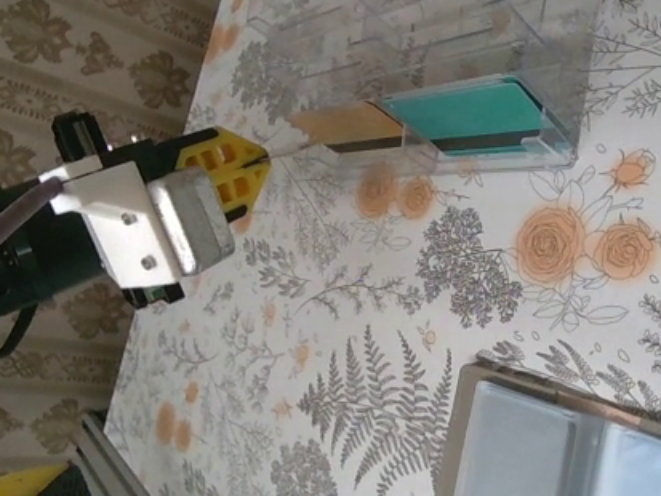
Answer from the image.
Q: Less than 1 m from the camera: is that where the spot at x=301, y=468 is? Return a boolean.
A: True
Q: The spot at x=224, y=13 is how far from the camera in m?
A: Around 0.691 m.
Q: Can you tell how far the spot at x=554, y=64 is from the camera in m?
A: Around 0.315 m.
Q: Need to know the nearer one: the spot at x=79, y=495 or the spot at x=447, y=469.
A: The spot at x=79, y=495.
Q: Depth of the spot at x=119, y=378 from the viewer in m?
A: Around 0.715 m.
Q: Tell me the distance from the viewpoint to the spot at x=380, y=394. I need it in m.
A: Around 0.386 m.
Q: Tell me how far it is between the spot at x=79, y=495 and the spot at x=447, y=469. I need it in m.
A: Around 0.263 m.
